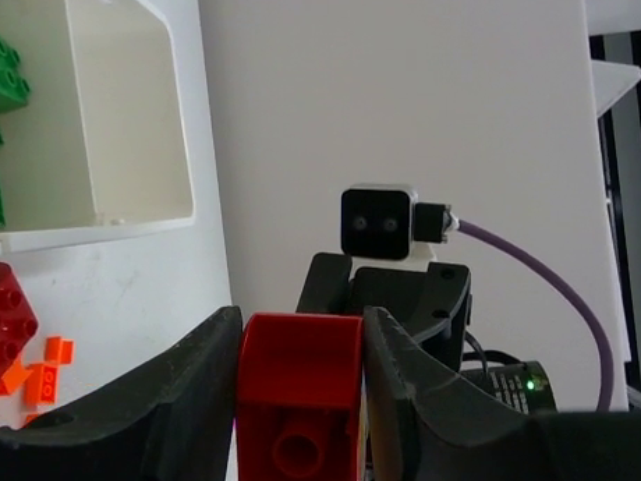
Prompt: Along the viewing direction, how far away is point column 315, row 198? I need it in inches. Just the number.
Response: 31.4

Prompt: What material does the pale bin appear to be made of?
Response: Plastic

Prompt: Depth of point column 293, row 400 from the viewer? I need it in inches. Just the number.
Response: 5.0

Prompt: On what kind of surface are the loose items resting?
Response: A smooth white surface

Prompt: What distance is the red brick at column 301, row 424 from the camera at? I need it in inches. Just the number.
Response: 5.1

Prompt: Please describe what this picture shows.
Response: A red toy brick is held between two black gripper fingers, with more toy bricks and a pale bin on the left and another robotic device with a camera and a purple cable in the background.

